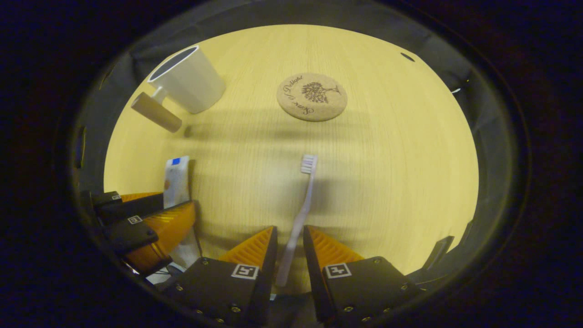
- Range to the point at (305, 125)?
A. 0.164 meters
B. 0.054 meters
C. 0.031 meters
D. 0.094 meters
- A
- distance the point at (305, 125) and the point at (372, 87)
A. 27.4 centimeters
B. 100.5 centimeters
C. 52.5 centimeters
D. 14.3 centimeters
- D
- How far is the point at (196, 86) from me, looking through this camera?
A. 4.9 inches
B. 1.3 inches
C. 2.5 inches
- A
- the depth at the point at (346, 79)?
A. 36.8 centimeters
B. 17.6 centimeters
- B
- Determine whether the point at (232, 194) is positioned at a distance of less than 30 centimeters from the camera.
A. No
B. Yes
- B
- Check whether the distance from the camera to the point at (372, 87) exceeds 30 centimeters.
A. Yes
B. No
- B
